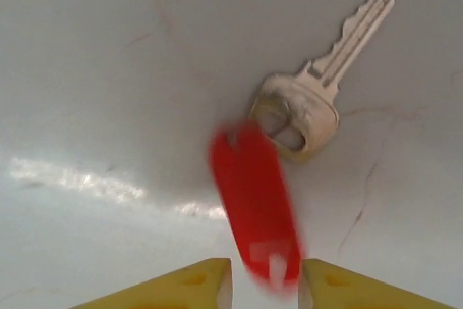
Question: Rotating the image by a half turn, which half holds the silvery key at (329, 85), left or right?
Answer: Left

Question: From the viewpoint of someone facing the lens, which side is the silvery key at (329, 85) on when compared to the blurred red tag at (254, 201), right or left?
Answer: Left

